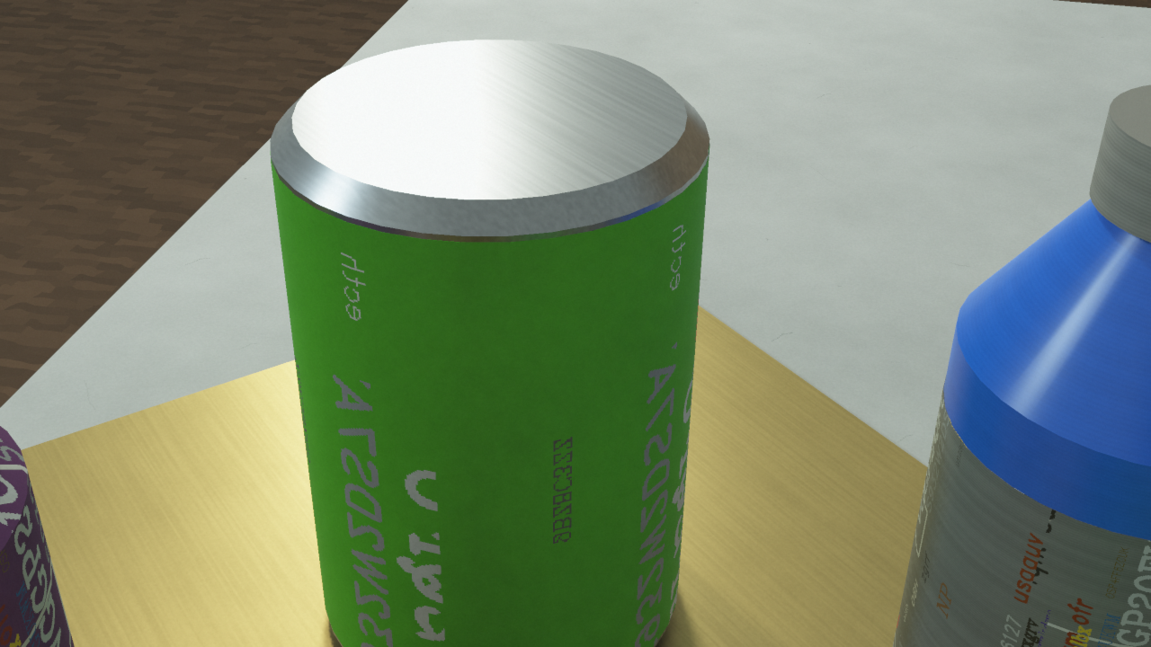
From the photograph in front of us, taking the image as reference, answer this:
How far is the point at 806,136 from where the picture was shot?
48.7 cm

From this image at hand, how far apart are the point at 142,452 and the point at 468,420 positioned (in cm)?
14.0

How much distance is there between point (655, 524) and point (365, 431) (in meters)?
0.058

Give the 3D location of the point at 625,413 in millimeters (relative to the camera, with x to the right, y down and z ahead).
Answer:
(8, 15, 223)

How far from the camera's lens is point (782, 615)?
27.9 cm

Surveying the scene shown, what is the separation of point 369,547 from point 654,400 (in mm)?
58

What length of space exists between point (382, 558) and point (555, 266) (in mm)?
69

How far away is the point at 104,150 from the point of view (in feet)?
7.132

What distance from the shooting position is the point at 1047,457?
191 millimetres

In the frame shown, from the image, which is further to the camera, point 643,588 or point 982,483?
point 643,588

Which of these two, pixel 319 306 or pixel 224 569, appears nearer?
pixel 319 306

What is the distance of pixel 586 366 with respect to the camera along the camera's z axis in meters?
0.213

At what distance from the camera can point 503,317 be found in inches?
8.02

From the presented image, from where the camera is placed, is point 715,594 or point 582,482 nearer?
point 582,482

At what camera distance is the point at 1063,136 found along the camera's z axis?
490mm

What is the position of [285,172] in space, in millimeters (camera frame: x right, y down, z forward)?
(-46, -24, 212)

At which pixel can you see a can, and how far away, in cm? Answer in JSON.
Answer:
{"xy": [495, 341], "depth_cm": 20.6}

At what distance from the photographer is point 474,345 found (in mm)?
206
